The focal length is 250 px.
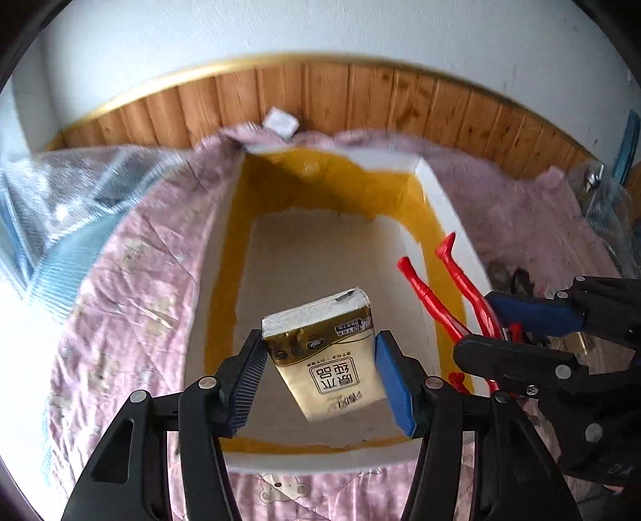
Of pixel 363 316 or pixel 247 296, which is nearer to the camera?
pixel 363 316

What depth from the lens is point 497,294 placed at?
102 millimetres

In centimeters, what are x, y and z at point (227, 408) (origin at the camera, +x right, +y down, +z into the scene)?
(-3.0, 4.4, 6.7)

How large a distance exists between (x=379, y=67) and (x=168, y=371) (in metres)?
0.613

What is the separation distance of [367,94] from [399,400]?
53.3cm

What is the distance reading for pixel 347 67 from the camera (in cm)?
35.9

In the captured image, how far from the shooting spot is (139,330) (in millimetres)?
257

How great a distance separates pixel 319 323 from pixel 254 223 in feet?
0.861

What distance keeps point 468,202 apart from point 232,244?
17.77 inches

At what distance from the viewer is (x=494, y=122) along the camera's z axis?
1.355ft

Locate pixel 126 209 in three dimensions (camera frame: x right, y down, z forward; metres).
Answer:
(-0.429, -0.138, 0.406)

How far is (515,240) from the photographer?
1.224 feet

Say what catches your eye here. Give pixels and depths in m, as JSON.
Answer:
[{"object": "wood-panelled wall", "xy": [361, 100], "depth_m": 0.420}, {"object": "big open box", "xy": [441, 192], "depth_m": 0.230}, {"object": "pink patterned quilt", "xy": [132, 280], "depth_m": 0.283}]

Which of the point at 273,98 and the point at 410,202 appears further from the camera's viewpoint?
the point at 273,98

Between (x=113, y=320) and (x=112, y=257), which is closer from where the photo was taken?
(x=113, y=320)

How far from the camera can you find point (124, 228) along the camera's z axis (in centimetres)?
31.6

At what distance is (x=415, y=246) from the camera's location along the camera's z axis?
1.032 feet

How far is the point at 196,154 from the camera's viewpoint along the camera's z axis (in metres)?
0.411
